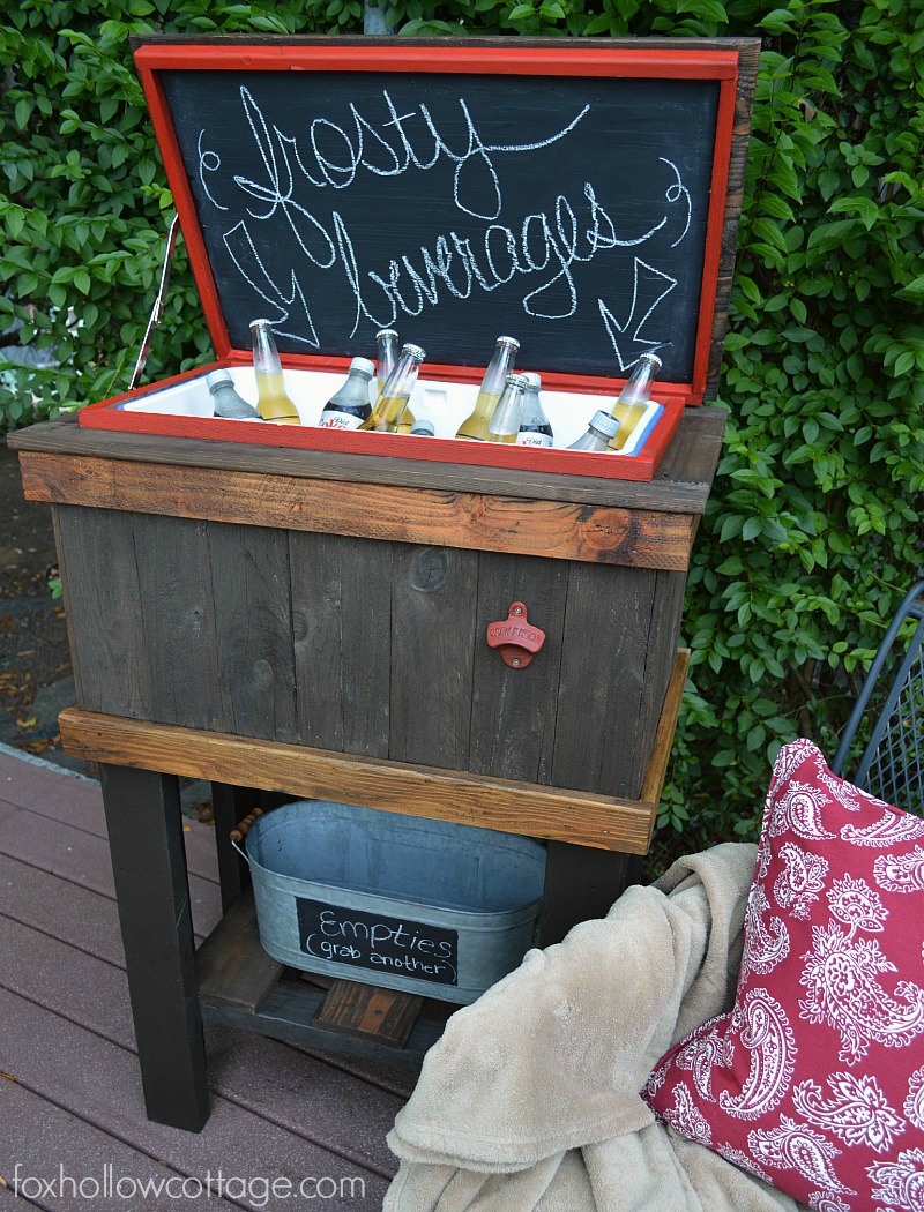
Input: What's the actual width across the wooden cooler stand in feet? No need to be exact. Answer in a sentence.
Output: Edge to edge, the wooden cooler stand spans 3 ft.
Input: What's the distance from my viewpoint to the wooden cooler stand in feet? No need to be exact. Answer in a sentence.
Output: The camera depth at the wooden cooler stand is 5 ft.
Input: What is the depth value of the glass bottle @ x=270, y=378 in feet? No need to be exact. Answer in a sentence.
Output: The depth of the glass bottle @ x=270, y=378 is 6 ft.
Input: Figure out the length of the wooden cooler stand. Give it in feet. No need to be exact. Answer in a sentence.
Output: The real-world length of the wooden cooler stand comes to approximately 4 ft.
